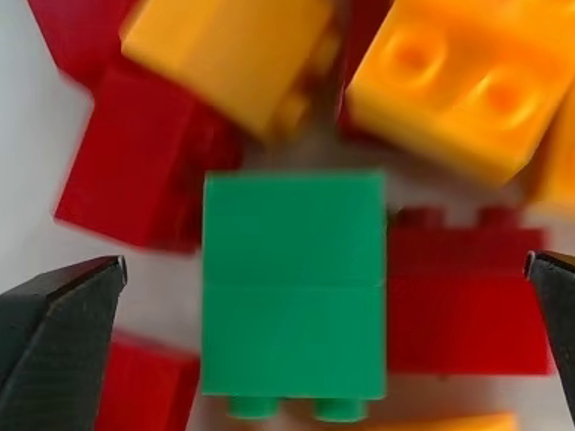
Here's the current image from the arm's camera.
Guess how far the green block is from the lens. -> Around 0.098 metres
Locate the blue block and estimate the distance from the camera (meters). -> I can't find the blue block in this picture.
